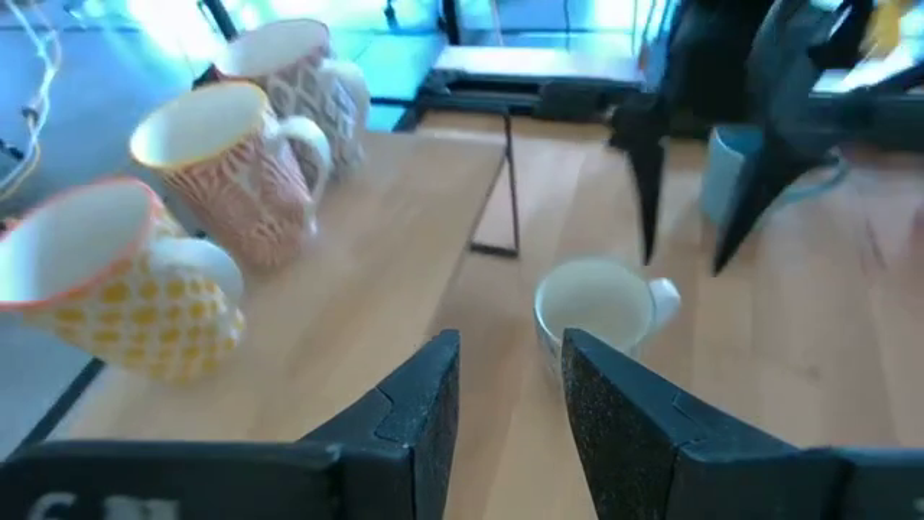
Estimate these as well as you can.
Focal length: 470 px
Input: Please report the up or down distance, in the wrist camera image, between the gripper's pointing line and the blue mug at (729, 150). A rough figure will do.
Output: Up by 8 millimetres
Input: Could you estimate how far the patterned mug at (120, 283) is from the fingertips of the gripper?
a) 203 millimetres
b) 355 millimetres
Output: a
Input: How far in front of the end effector tip, along its axis, is the blue mug at (729, 150)?
a) 589 millimetres
b) 1016 millimetres
c) 342 millimetres
d) 198 millimetres
Output: c
Input: Gripper needs to go left or right to reach the blue mug at (729, 150)?
a) right
b) left
Output: a
